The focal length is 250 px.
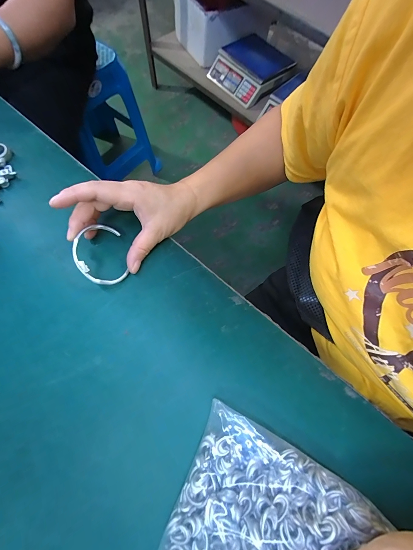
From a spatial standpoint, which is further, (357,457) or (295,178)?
(295,178)

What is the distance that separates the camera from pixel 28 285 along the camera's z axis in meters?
0.272

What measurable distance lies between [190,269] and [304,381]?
16.6cm

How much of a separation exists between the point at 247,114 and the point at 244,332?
1147 mm

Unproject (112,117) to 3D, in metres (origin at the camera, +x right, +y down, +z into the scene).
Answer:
(-0.430, -0.716, 1.145)

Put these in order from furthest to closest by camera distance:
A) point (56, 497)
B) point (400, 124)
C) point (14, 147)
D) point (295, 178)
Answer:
point (14, 147) → point (295, 178) → point (56, 497) → point (400, 124)

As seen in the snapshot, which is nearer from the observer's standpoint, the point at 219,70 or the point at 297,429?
the point at 297,429

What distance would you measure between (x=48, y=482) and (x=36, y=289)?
0.178 meters

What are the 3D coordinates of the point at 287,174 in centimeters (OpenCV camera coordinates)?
(10.1, -12.5, 31.3)

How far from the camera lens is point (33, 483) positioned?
21.3 centimetres

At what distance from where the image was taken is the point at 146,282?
28.1 cm

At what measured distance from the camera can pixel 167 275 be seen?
28.5cm

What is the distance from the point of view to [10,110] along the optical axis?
0.364 m

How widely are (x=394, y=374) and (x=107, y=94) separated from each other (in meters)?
1.034

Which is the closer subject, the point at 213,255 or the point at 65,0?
the point at 65,0

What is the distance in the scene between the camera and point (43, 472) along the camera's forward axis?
21.6cm

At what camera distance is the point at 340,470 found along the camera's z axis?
22.5 cm

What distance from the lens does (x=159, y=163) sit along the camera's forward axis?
4.042ft

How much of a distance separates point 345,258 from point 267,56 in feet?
4.020

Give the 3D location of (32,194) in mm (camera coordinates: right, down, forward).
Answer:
(-222, -102, 321)

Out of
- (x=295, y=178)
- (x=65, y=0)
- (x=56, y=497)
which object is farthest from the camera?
(x=65, y=0)

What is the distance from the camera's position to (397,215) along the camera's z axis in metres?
0.166

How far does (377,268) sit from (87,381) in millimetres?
274
